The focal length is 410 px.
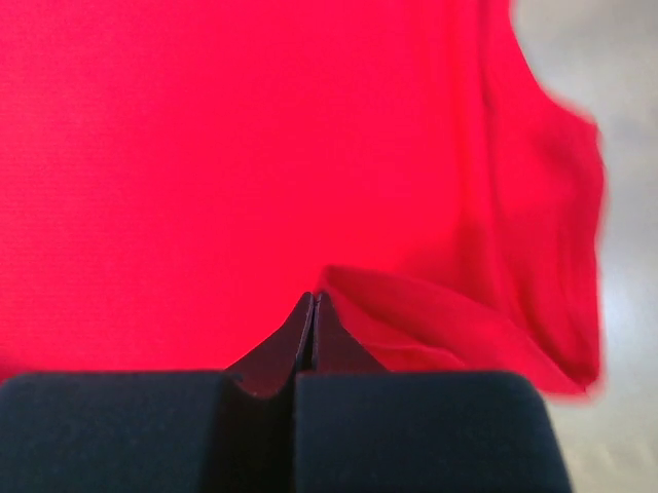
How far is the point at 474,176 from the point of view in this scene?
0.27 meters

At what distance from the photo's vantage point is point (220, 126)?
11.91 inches

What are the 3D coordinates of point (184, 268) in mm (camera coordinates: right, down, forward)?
(-118, 16, 323)

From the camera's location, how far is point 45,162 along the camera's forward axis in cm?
33.9

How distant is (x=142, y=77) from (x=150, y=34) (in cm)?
3.2

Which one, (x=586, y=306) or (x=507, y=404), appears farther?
(x=586, y=306)

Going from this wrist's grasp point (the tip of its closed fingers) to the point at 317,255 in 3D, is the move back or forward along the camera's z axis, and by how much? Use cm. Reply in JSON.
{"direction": "forward", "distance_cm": 15.0}

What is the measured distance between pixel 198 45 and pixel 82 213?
0.556 ft

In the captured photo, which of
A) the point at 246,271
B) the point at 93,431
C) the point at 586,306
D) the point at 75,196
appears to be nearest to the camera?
the point at 93,431

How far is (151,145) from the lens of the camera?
31.7 cm

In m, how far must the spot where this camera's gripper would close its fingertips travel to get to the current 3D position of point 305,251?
0.15

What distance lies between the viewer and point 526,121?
25.9 cm

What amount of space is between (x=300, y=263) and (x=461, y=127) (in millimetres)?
146

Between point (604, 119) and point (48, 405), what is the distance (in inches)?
12.05

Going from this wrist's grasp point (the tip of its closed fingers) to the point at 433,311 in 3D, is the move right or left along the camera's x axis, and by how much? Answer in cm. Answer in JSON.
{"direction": "right", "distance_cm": 7.3}

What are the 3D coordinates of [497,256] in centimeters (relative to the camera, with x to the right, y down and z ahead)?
(11.0, 0.5, 26.7)

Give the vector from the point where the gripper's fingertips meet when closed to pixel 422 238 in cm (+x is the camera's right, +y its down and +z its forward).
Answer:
(6.9, -2.7, 13.3)

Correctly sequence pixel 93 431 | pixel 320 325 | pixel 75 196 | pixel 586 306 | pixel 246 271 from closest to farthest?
pixel 93 431, pixel 320 325, pixel 586 306, pixel 246 271, pixel 75 196

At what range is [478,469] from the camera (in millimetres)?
29

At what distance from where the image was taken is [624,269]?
25.7 centimetres

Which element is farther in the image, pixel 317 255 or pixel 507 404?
pixel 317 255

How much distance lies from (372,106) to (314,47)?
0.06 m

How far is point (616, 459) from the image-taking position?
27.3 centimetres

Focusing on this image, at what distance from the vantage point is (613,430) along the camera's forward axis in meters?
0.27

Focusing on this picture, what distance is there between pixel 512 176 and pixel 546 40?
0.09 metres

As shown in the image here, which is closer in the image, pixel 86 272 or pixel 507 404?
pixel 507 404

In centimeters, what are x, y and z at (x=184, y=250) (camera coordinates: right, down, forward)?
(-11.7, 0.1, 32.1)
